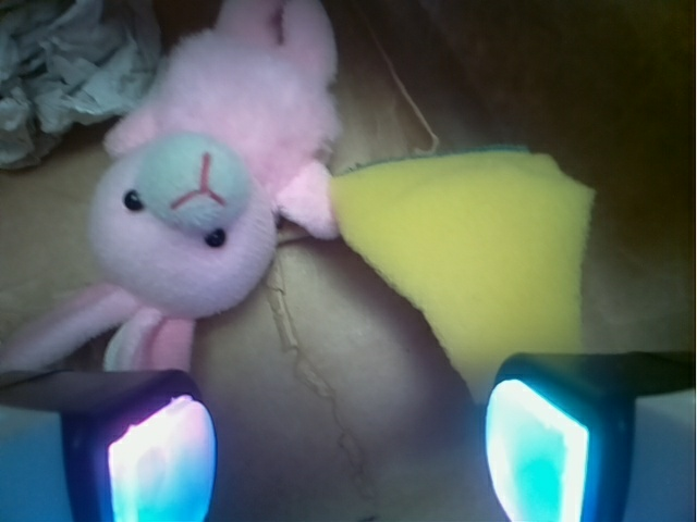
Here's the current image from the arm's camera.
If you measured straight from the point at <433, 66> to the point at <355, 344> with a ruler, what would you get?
The distance is about 8.7 centimeters.
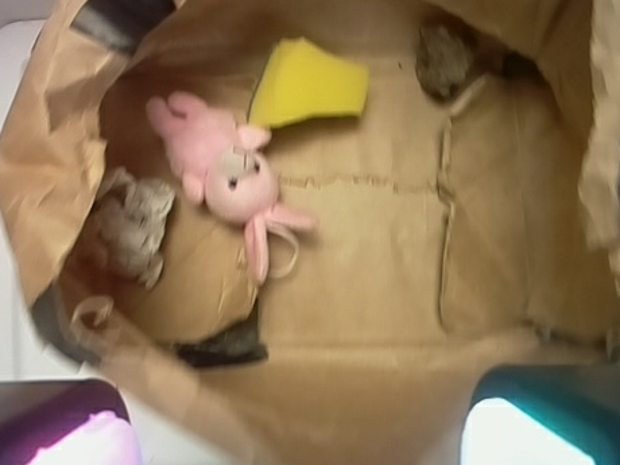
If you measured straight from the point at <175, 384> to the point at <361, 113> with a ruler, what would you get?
The distance is about 19.3 centimeters.
